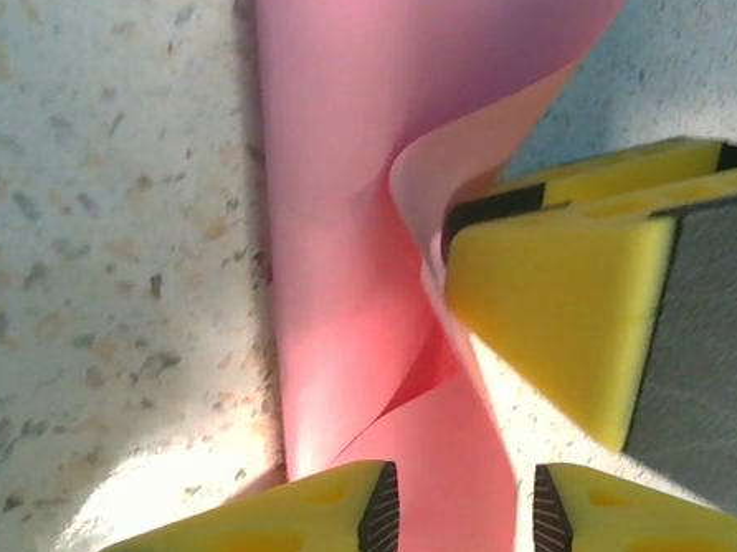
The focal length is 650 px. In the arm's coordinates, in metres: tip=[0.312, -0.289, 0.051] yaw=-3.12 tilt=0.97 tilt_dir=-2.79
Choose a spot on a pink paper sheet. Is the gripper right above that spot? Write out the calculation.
Pink paper sheet: at (418, 42)
Where the gripper would land: (298, 421)
Gap right in the picture ~ 0.031 m
Gap up in the picture ~ 0.068 m
Picture right, in the arm's axes = (cos(yaw), sin(yaw)) = (cos(-3.12), sin(-3.12)) = (-1.000, -0.022)
Picture up, in the arm's axes = (-sin(yaw), cos(yaw)) = (0.022, -1.000)
Move = gap right * picture right + gap up * picture up = 0.031 * (-1.000, -0.022) + 0.068 * (0.022, -1.000) = (-0.030, -0.069) m
Goal = tip + move = (0.312, -0.289) + (-0.030, -0.069) = (0.282, -0.358) m
Distance to move = sqrt((-0.030)**2 + (-0.069)**2) = 0.075 m
Lined up (within 0.02 m)? 0.075 >= 0.02, so no
